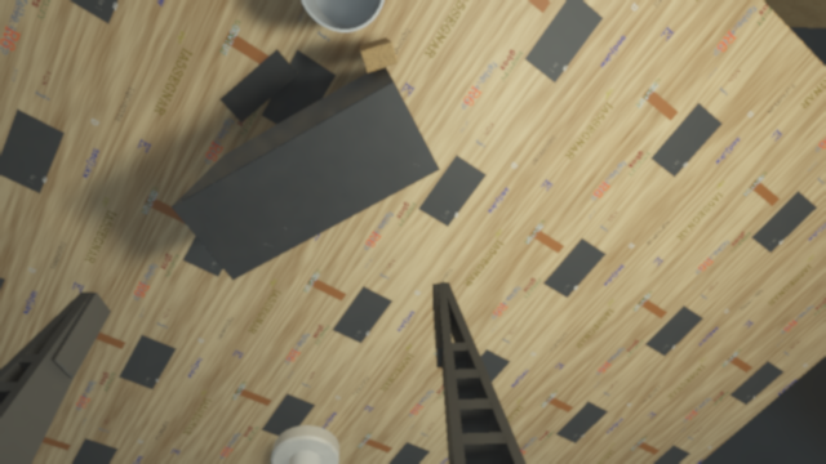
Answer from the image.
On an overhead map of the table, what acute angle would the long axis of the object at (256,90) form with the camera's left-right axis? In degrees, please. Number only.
37

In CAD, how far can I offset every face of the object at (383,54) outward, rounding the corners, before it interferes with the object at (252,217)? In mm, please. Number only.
5

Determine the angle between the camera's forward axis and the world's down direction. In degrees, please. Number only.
25

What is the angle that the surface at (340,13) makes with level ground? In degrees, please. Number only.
1

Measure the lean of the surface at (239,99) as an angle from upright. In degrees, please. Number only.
90

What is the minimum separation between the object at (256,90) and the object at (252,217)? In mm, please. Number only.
18

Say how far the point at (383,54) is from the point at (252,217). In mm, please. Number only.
158

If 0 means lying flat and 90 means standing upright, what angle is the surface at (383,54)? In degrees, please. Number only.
0

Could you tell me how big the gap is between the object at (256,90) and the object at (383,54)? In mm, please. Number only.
64

